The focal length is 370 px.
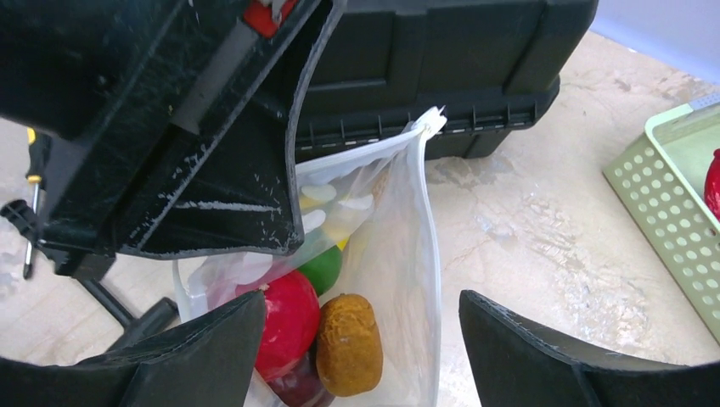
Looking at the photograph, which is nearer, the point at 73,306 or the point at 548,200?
the point at 73,306

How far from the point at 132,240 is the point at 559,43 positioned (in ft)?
0.946

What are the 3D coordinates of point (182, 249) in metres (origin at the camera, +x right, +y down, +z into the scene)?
(-0.064, 0.014, 0.126)

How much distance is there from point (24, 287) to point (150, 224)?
0.367 meters

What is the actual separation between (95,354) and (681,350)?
0.559 meters

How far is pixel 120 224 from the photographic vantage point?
4.02 inches

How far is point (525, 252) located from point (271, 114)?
0.347 metres

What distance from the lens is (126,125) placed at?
3.09 inches

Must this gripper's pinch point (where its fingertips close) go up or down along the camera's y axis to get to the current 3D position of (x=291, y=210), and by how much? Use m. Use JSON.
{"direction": "up", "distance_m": 0.035}

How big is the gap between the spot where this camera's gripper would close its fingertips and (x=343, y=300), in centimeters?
10.6

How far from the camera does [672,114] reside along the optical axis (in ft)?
1.176

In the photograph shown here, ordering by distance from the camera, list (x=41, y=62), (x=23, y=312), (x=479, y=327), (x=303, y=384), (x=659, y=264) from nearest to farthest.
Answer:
(x=41, y=62), (x=479, y=327), (x=303, y=384), (x=23, y=312), (x=659, y=264)

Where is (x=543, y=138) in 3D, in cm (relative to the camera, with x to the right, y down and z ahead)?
(21.4, -8.4, 44.2)

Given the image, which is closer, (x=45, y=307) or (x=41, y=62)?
(x=41, y=62)

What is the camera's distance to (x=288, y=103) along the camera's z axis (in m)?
0.109

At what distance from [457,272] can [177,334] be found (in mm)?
320

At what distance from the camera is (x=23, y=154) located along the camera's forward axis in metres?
0.397

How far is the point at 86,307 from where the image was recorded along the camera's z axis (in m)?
0.346

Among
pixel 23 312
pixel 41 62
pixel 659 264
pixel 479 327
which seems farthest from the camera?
pixel 659 264

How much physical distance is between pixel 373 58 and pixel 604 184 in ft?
1.083

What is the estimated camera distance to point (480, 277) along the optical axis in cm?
37.6

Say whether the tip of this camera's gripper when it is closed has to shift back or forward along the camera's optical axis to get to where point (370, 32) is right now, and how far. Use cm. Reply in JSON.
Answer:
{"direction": "forward", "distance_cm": 8.7}

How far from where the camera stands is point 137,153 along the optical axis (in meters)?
0.083

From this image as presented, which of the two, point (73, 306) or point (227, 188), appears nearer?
point (227, 188)

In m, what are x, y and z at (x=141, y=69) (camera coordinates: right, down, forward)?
(-0.045, -0.028, 0.073)

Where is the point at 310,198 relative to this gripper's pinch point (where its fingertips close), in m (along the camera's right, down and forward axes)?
(-0.027, -0.041, 0.046)

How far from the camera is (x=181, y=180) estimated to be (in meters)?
0.102
